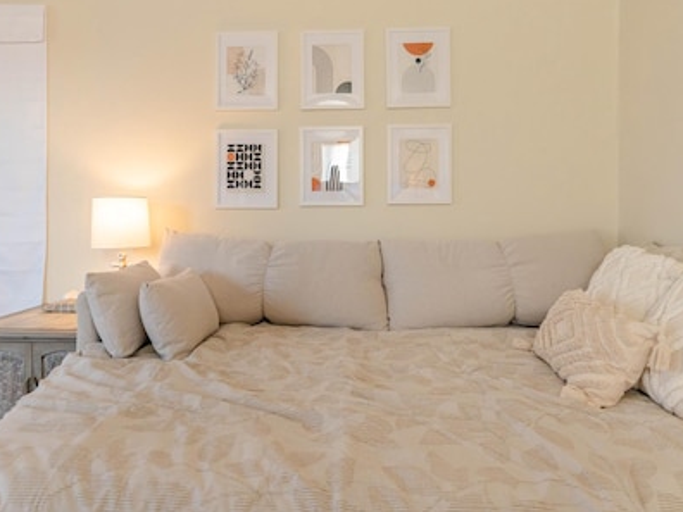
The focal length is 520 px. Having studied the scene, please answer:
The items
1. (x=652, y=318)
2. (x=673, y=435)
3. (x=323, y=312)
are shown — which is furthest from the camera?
(x=323, y=312)

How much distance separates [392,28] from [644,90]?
1293 millimetres

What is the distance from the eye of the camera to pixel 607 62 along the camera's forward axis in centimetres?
273

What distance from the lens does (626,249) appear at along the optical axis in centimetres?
211

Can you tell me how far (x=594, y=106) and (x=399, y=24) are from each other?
113cm

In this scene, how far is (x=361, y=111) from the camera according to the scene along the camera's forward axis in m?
2.79

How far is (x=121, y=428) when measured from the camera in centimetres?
130

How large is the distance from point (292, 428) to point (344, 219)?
1653 mm

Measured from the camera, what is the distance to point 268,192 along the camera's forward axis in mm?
2825

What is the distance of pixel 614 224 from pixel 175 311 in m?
2.29

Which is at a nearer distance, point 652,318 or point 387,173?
point 652,318

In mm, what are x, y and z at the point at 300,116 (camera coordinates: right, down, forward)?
(-221, -767, 2801)

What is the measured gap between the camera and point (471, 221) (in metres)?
2.82

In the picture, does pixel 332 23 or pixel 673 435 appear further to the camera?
pixel 332 23

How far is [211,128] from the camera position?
9.24 ft

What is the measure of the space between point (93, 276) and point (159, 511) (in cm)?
119

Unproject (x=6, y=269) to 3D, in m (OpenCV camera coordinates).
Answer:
(-1.85, 0.07, 2.89)

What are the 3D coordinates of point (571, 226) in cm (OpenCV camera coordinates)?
(124, -16, 281)

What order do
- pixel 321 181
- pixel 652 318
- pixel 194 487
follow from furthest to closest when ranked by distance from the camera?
pixel 321 181 > pixel 652 318 > pixel 194 487

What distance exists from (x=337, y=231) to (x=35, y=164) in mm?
1703

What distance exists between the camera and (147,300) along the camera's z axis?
1920 mm

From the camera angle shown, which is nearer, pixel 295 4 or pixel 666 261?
pixel 666 261

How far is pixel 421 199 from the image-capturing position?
9.24 ft
